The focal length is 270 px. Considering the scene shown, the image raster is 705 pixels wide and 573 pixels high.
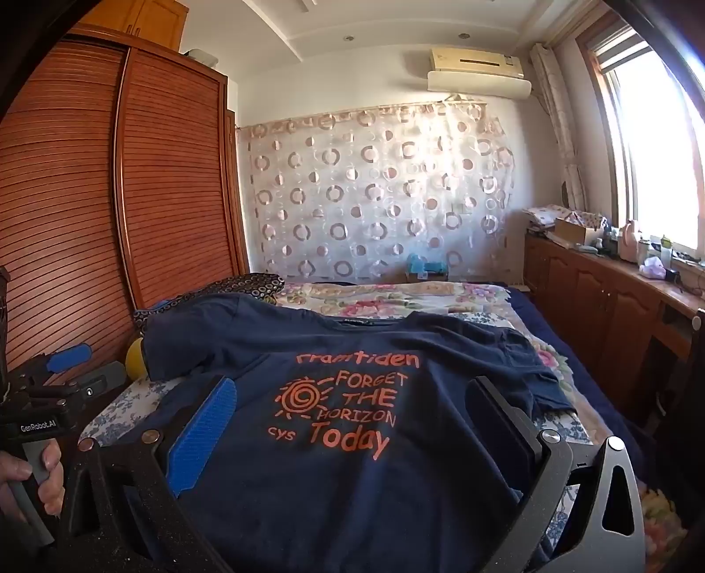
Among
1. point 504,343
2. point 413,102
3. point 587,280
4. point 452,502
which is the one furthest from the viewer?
point 413,102

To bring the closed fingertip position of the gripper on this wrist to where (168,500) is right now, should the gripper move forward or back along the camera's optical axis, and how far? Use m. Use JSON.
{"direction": "back", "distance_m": 0.089}

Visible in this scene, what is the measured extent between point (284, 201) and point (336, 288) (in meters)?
1.14

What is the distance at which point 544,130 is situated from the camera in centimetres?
154.6

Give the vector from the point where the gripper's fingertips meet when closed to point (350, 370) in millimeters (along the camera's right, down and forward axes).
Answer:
(-3, 53, 225)

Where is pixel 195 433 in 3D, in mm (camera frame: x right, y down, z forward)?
(-52, 43, 74)

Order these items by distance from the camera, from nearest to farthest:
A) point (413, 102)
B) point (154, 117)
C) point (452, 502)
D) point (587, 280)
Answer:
point (452, 502), point (154, 117), point (587, 280), point (413, 102)

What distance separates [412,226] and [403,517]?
2158 mm

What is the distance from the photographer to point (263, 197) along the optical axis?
7.450 feet

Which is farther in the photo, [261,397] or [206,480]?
[261,397]

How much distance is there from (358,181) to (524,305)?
5.119 ft

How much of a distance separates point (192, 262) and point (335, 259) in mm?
1361

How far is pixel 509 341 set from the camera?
37.9 cm

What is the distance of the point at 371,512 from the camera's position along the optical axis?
16.2 centimetres

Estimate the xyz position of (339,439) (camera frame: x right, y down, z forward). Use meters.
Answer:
(-0.012, 0.132, 0.243)

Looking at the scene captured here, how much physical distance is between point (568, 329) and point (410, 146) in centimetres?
174.8

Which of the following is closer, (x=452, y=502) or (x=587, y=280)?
(x=452, y=502)

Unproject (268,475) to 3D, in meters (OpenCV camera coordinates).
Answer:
(-0.073, 0.151, 0.199)

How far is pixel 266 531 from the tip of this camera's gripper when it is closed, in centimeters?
14.8

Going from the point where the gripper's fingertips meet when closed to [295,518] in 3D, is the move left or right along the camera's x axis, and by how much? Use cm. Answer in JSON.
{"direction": "left", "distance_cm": 4.3}

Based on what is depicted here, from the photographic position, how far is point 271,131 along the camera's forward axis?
2.05 m

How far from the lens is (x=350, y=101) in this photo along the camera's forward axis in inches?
73.16

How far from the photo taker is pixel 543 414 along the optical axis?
0.23 meters

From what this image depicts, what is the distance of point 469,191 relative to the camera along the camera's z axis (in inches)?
74.73

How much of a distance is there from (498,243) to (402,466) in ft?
7.17

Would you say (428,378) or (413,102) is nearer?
(428,378)

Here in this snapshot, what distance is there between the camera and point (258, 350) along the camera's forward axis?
16.32 inches
